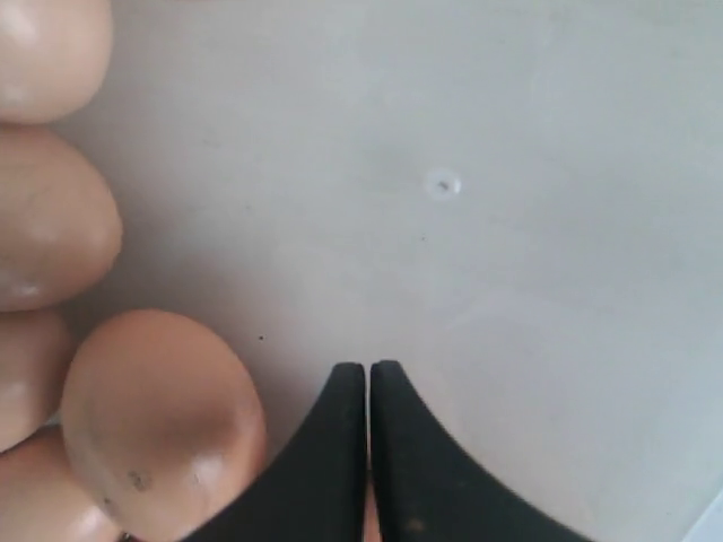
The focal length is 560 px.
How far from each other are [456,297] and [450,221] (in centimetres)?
2.1

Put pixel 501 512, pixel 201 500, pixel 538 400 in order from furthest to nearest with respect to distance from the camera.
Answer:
pixel 538 400 → pixel 201 500 → pixel 501 512

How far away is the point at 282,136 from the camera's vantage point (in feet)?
0.438

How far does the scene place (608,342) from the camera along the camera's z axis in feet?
0.463

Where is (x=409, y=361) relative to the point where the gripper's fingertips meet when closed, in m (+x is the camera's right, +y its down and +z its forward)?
(0.012, -0.003, 0.031)

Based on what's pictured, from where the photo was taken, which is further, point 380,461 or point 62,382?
point 62,382

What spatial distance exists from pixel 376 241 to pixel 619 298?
61 mm

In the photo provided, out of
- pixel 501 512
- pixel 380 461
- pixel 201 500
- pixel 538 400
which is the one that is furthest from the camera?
pixel 538 400

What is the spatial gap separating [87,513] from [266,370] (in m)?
0.054

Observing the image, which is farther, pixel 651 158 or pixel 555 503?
pixel 555 503

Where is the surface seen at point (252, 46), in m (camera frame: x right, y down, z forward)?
(-0.024, -0.046, 0.127)

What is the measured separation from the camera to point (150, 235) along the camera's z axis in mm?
147

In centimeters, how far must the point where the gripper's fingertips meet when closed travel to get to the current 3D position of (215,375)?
3.6

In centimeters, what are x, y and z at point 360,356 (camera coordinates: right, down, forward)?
(0.0, 2.9, 15.2)

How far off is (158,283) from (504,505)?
0.114 meters

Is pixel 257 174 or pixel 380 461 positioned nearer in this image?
pixel 380 461

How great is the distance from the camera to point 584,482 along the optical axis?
157 mm

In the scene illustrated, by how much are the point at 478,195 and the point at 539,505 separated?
0.094m

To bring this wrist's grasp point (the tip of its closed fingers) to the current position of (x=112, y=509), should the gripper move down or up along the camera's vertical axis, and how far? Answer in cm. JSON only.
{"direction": "down", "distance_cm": 2.4}

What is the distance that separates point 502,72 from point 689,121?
4.1cm

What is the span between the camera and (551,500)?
0.526ft

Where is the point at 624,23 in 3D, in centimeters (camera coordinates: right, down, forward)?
(5.4, -4.6, 11.4)

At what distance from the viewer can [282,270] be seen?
14.6 centimetres

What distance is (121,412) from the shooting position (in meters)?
0.119

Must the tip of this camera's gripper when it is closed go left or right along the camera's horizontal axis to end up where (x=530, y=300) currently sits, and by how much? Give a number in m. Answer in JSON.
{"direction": "right", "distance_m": 0.041}

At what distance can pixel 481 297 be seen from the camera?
142 mm

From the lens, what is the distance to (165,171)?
0.140 m
